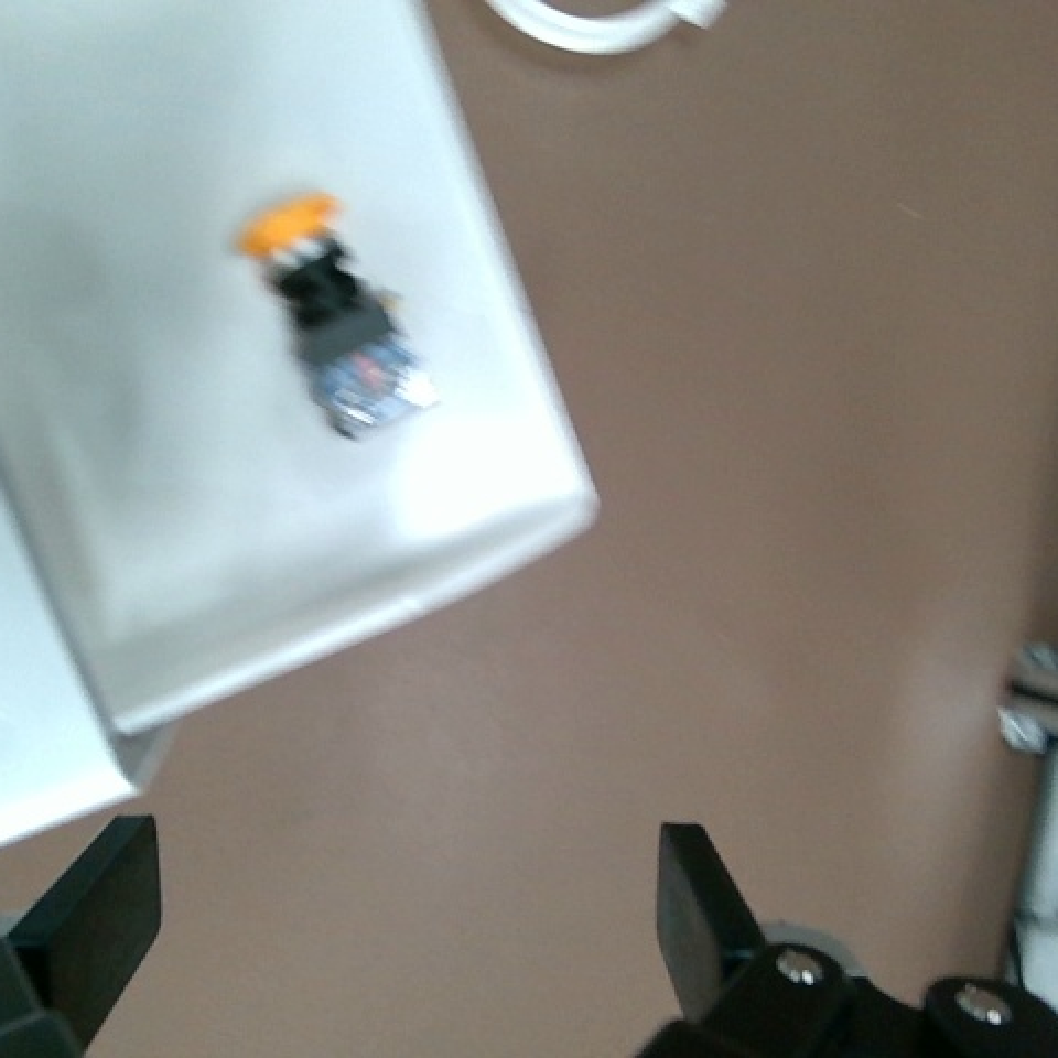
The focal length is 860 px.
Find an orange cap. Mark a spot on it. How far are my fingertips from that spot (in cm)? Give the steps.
Where the fingertips would meet: pixel (416, 843), depth ≈ 16.4 cm
Orange cap: pixel (303, 219), depth ≈ 29.8 cm
Ahead = object depth - fingertip depth = 29.8 - 16.4 = 13.4 cm
Right of the fingertips ≈ -4.9 cm
Down from the fingertips ≈ -17.0 cm
Straight-line distance = √(ahead² + right² + down²) = √(13.4² + (-4.9)² + (-17.0)²) = 22.2 cm
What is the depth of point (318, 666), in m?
0.535
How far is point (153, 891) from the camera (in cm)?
14.9
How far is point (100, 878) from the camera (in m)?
0.126
